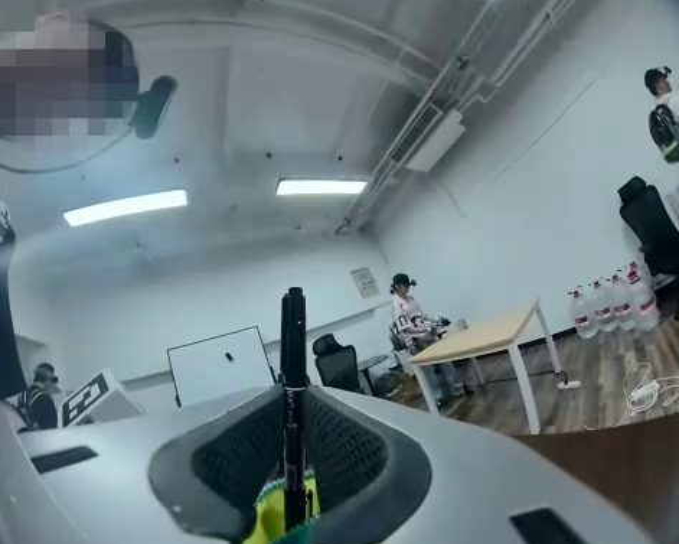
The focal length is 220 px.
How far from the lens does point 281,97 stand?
1.915 meters

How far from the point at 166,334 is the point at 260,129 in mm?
2850

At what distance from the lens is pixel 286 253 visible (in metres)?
3.612

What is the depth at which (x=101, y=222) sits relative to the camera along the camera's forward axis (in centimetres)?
177.2

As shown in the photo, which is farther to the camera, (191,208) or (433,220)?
(433,220)

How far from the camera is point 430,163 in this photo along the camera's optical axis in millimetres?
3034

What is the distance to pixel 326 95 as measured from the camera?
2128 millimetres

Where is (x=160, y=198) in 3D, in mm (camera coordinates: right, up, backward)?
(-1650, 731, -1583)

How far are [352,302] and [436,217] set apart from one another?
6.445ft

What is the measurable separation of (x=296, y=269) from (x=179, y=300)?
1.889 m

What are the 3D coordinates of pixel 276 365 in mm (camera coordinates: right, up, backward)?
(-867, -1333, -2823)

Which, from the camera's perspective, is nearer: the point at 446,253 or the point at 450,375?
the point at 450,375

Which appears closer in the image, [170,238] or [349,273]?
[170,238]

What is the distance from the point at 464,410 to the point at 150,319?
3.926 m

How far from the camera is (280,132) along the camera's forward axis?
2.260m

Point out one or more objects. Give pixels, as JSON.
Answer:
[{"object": "pen", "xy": [293, 378]}]

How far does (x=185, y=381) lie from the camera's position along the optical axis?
203.1 cm

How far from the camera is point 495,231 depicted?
273.0 centimetres
